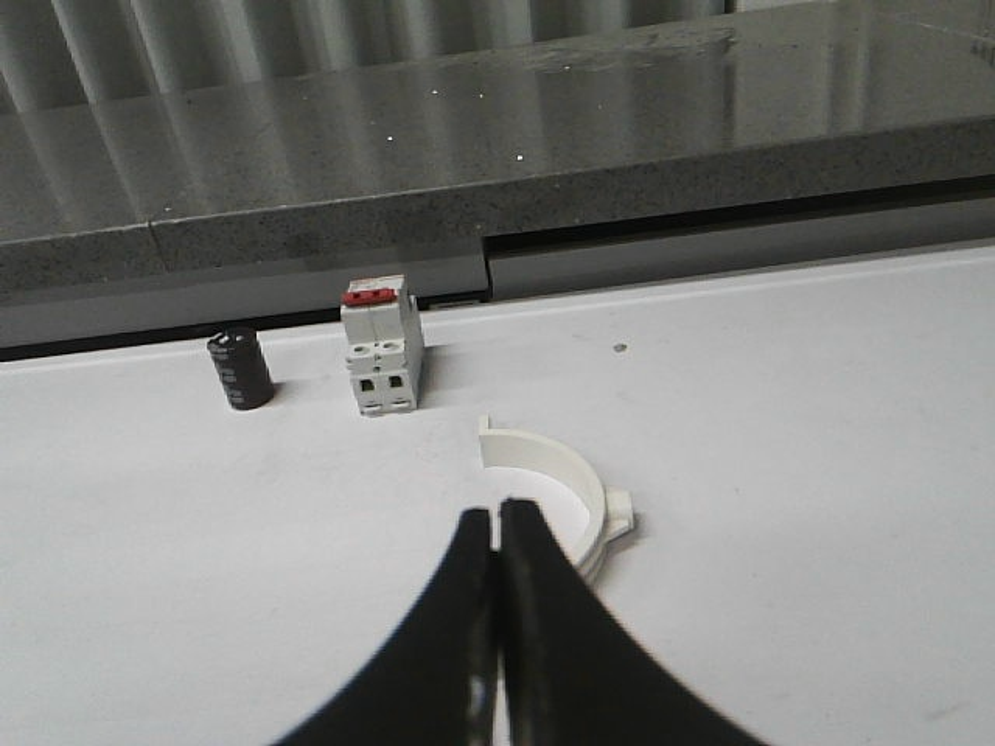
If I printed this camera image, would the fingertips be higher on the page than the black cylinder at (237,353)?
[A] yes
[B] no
[B]
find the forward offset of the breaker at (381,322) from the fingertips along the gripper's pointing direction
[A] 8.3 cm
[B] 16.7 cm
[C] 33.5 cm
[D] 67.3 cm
[C]
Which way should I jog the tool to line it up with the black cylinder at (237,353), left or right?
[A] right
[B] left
[B]
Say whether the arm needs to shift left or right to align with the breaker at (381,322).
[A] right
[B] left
[B]
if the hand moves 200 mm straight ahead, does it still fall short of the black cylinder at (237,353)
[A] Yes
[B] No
[A]
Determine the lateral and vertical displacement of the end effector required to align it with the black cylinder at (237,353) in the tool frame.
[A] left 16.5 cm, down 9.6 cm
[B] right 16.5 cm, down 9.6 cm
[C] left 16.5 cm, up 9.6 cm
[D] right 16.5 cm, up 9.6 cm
[A]
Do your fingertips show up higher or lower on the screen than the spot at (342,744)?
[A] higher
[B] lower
[A]
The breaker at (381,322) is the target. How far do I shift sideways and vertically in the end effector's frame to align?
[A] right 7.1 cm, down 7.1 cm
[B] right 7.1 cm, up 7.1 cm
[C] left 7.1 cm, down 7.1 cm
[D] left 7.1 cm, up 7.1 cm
[C]
